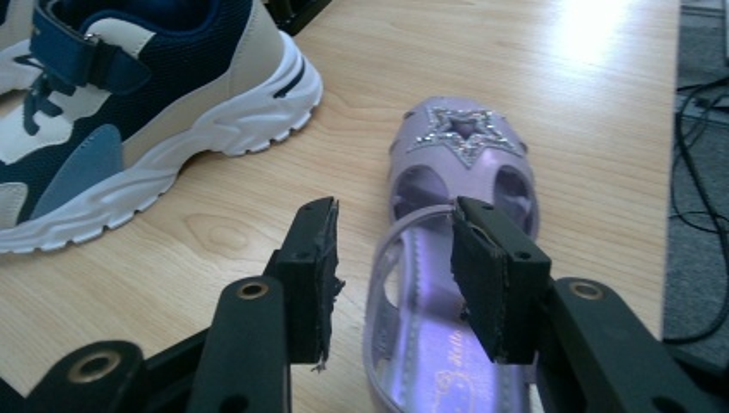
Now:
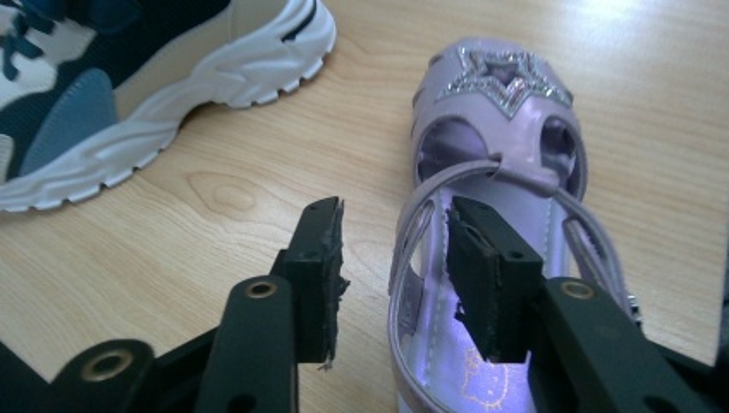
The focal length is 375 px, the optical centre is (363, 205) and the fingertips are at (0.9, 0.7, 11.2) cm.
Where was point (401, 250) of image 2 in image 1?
[375, 278]
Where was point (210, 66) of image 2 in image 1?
[209, 119]
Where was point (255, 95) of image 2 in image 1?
[249, 144]
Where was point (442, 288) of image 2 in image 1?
[416, 317]
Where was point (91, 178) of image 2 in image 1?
[96, 220]
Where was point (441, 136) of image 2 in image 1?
[414, 181]
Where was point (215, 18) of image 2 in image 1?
[216, 79]
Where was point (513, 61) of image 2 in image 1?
[473, 118]
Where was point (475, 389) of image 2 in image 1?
[446, 407]
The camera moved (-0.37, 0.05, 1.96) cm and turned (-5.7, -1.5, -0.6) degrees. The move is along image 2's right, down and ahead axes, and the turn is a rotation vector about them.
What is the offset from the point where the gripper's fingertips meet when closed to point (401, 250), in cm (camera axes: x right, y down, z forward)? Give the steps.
Same point in image 1: (375, 278)
Lens distortion: small
Without the rotation = (375, 278) rotated by (5.7, 1.5, 0.6) degrees = (384, 240)
Disparity in x = 384 - 401 = -17 px
Pixels from centre = 384 - 363 = 21 px
Depth = (focal length · move right - pixels from centre · move ahead) / disparity = (375 · (-0.37) - 21 · 1.96) / (-17) = (-138.75 - 41.16) / (-17) = -179.91 / (-17) = 10.6 cm
Right of the camera = (x - centre x) · depth / focal length = (401 - 363) · 10.6 / 375 = 1.1 cm
Down from the camera = (y - centre y) · depth / focal length = (250 - 205) · 10.6 / 375 = 1.3 cm
From the fingertips = (right, down, depth) - fingertips = (1.1, 1.3, 10.6) - (0.9, 0.7, 11.2) = (0.2, 0.6, -0.6) cm
Would closing now pinch that exact spot? yes
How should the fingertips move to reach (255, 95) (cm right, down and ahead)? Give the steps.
Same point in image 1: (249, 144)
Lens distortion: small
Without the rotation = (249, 144) rotated by (5.7, 1.5, 0.6) degrees = (258, 104)
Disparity in y = 104 - 95 = 9 px, too small to triangulate
Depth by eye ≈ 21.1 cm
Right of the camera = (x - centre x) · depth / focal length = (255 - 363) · 21.1 / 375 = -6.1 cm
Down from the camera = (y - centre y) · depth / focal length = (95 - 205) · 21.1 / 375 = -6.2 cm
From the fingertips = (right, down, depth) - fingertips = (-6.1, -6.2, 21.1) - (0.9, 0.7, 11.2) = (-7.0, -6.9, 9.9) cm
Would closing now pinch that exact spot? no
